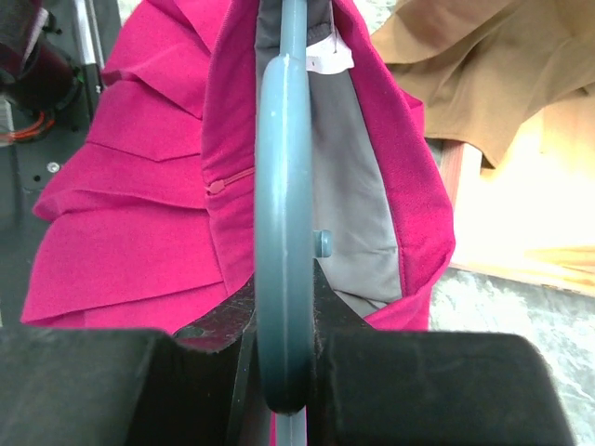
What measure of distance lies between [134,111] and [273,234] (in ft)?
1.08

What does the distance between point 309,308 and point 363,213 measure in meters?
0.14

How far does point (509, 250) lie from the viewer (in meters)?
0.36

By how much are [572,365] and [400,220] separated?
0.966 feet

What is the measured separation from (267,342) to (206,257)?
243 mm

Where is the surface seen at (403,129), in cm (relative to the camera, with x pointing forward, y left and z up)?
(17.5, -4.8, 4.4)

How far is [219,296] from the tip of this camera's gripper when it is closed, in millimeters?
168

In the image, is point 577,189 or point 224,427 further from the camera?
point 577,189

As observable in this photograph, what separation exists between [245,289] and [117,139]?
28.1 centimetres

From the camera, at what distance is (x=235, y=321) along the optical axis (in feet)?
0.28

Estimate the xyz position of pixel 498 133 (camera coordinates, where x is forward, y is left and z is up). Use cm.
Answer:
(32.5, -17.4, 7.9)

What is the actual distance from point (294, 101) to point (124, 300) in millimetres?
291

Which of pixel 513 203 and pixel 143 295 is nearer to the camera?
pixel 143 295

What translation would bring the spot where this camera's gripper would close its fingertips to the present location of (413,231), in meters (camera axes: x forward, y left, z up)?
(0.057, -0.067, 0.012)

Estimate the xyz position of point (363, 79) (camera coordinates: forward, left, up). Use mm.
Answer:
(163, -26, 63)

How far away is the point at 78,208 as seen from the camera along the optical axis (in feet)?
0.99

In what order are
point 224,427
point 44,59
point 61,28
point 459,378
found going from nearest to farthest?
point 459,378 → point 224,427 → point 44,59 → point 61,28

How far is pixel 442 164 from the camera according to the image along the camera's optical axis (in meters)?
0.36

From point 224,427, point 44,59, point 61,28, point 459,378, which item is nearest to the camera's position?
point 459,378

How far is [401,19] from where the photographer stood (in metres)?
0.35

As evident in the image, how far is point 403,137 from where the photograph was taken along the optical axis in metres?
0.18

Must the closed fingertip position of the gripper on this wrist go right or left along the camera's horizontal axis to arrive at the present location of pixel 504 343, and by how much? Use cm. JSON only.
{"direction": "right", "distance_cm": 2.4}

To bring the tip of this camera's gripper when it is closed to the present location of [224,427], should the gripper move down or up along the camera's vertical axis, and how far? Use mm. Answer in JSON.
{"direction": "down", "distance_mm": 18}

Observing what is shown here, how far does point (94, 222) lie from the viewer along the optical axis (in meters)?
0.30

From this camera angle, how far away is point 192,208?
0.30 metres

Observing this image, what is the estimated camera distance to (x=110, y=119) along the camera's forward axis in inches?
13.11

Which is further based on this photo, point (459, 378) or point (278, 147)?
point (278, 147)
